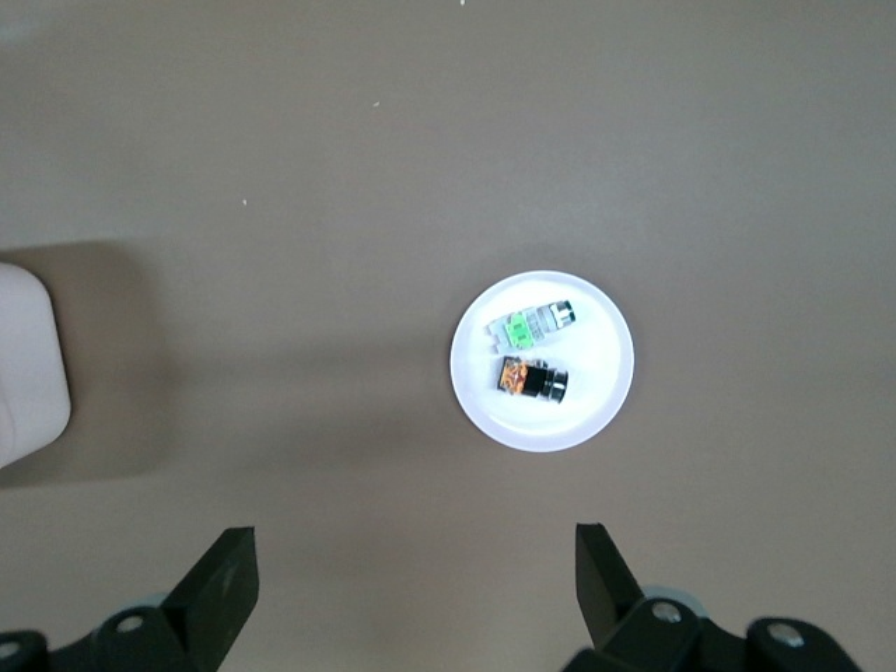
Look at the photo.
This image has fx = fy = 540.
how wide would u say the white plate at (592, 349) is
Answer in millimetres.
I'd estimate 184 mm.
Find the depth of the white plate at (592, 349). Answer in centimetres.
55.9 cm or so.
